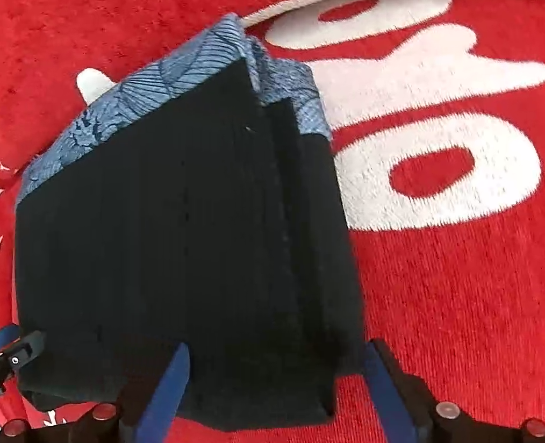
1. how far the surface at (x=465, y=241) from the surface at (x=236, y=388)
~4.9 in
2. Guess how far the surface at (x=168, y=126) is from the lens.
Estimated at 6.1 in.
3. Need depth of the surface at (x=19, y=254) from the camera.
Close to 8.5 in.
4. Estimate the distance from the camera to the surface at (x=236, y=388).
Around 4.6 in.
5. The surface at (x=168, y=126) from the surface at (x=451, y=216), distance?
roughly 5.8 in
